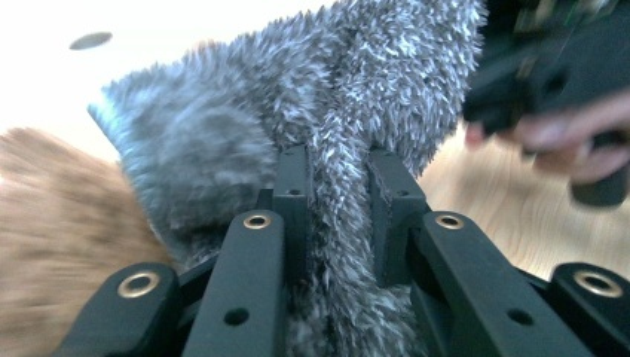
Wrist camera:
I want to know how far pixel (177, 136) is from the camera. In centimetres, please. 9.7 cm
Please report the distance between the lens and pixel (419, 301). In centimetres, please. 7.3 cm
For this image, determine the depth of pixel (49, 88). In centimetres, please. 28.2 cm
Work out how far pixel (419, 301) is from pixel (177, 136). In centimetres, please. 8.1 cm
For pixel (296, 119) and pixel (557, 206), whose distance to the camera is larger? pixel (557, 206)
distance from camera to pixel (482, 192)? In centimetres, please. 23.6 cm
how far apart pixel (557, 206) and pixel (482, 192)
In centimetres, please. 5.4 cm
What distance is pixel (137, 305) from the camera at? In centimetres, please. 5.4 cm
